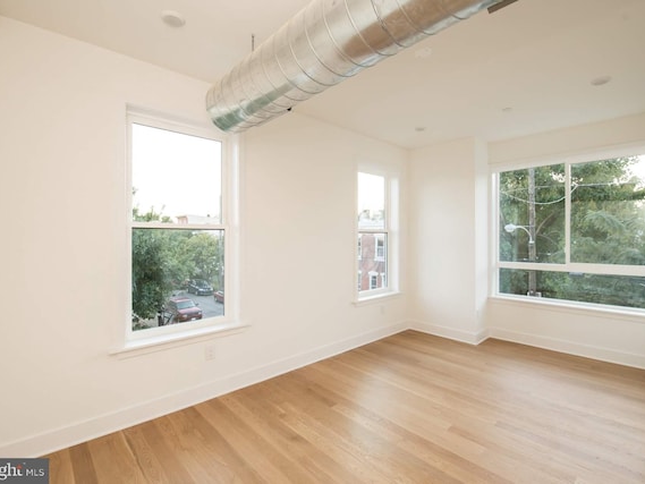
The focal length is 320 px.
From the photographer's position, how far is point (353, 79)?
266cm

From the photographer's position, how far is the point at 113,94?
2339 millimetres

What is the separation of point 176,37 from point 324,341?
3107mm

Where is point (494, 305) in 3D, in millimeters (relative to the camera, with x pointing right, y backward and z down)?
(2404, -4376, 884)

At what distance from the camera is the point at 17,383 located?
6.70 ft

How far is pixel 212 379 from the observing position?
2822 millimetres

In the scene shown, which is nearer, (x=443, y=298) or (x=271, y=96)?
(x=271, y=96)

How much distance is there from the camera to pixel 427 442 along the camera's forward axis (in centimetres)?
214

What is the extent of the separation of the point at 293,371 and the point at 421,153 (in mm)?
3464

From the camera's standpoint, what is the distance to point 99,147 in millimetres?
2292

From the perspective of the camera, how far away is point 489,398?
2715mm

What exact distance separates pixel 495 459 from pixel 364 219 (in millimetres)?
2968

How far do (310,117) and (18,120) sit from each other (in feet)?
7.71

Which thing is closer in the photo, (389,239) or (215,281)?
(215,281)

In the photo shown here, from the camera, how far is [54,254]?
2154mm

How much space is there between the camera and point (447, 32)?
200 centimetres

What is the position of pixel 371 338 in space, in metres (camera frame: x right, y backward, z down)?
(0.66, -4.25, 1.28)

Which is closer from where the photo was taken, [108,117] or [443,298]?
[108,117]

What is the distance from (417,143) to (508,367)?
9.97 ft

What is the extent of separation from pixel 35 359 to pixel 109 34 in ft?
7.05

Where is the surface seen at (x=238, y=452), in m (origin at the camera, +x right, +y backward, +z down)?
(-0.54, -2.08, 1.36)

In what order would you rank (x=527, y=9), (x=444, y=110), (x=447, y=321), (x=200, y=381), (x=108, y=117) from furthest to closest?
(x=447, y=321) → (x=444, y=110) → (x=200, y=381) → (x=108, y=117) → (x=527, y=9)

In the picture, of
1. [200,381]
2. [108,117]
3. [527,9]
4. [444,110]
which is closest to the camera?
[527,9]
